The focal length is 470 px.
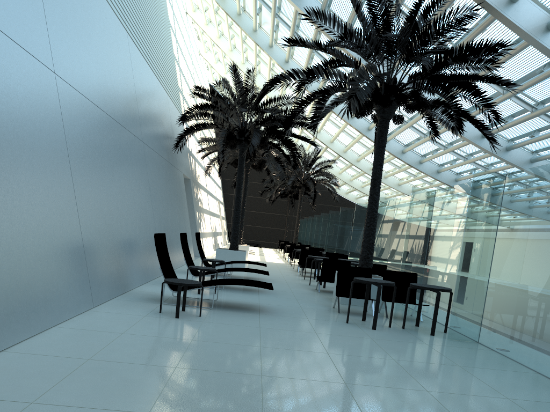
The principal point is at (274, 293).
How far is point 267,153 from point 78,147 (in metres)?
12.0

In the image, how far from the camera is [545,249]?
5.97 m

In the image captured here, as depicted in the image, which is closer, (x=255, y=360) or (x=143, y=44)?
(x=255, y=360)

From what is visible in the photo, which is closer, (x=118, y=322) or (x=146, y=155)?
(x=118, y=322)

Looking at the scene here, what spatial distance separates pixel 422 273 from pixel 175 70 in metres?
14.1

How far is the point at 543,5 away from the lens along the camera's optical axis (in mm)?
9575

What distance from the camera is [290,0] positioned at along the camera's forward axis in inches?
590

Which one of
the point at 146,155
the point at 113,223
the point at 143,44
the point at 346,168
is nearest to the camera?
the point at 113,223

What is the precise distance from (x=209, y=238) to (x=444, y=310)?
1714 centimetres

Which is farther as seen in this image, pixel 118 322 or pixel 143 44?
pixel 143 44

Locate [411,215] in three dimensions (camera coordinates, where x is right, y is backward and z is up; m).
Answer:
(2.90, -9.97, 1.66)

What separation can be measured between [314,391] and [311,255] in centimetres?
1262

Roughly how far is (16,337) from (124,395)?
178 cm

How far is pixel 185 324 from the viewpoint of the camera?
6.44 metres

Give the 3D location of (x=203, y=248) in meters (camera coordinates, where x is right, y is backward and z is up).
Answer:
(-3.26, -21.47, 2.06)

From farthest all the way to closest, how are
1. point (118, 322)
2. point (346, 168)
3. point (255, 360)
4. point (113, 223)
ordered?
point (346, 168)
point (113, 223)
point (118, 322)
point (255, 360)

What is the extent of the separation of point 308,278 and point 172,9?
13692 millimetres

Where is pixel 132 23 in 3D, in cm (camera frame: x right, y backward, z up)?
(-358, -1175, 676)

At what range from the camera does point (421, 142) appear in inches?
758

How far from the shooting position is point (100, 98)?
328 inches

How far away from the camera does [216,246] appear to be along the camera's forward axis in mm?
28191

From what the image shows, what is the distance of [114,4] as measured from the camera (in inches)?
399

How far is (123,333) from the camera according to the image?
554cm
